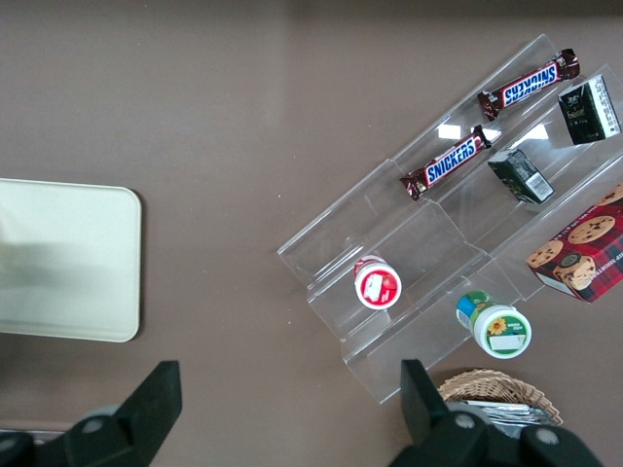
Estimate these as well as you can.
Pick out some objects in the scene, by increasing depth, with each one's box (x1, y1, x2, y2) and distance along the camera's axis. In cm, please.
- white green-lidded jar: [457, 290, 532, 359], 37.4 cm
- white green-lidded jar: [353, 255, 402, 310], 40.9 cm
- black small box: [488, 149, 555, 204], 48.6 cm
- chocolate bar: [400, 126, 491, 200], 51.1 cm
- wicker basket: [439, 370, 563, 425], 59.4 cm
- clear plastic organizer: [278, 35, 623, 402], 59.7 cm

